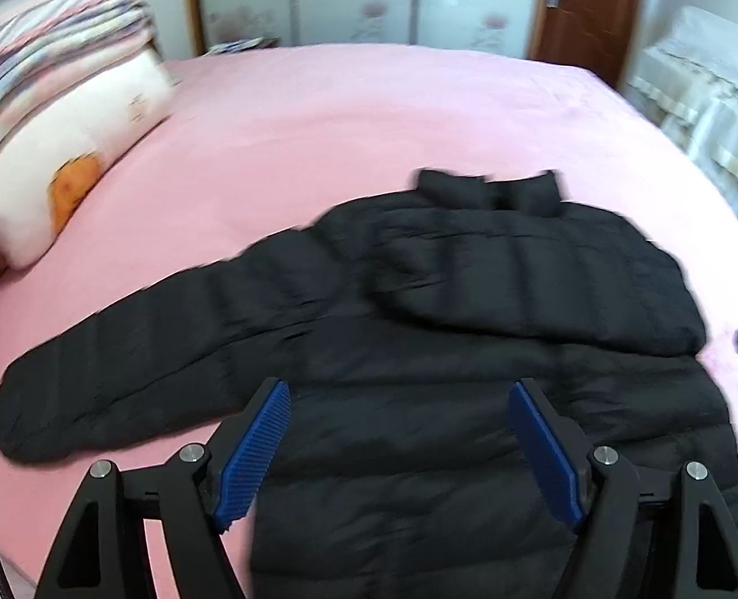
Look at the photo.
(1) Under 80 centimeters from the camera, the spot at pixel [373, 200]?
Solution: Yes.
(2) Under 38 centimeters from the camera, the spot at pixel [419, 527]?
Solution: Yes.
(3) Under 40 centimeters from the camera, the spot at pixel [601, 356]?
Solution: Yes.
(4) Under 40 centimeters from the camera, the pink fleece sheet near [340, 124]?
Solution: No.
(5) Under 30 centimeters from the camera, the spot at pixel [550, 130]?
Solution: No.
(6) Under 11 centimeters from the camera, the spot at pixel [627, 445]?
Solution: No.
